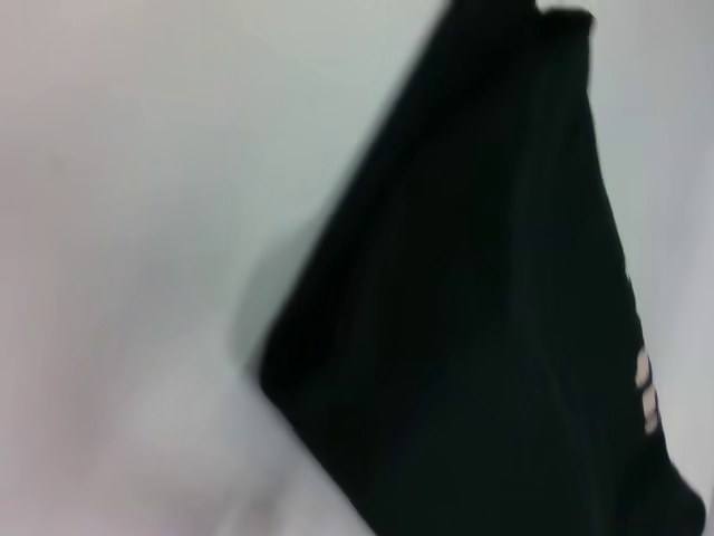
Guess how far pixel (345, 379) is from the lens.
It's about 0.203m away.
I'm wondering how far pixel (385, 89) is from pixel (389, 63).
Straight line: 0.009m.
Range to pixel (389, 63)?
Estimated at 0.218m.
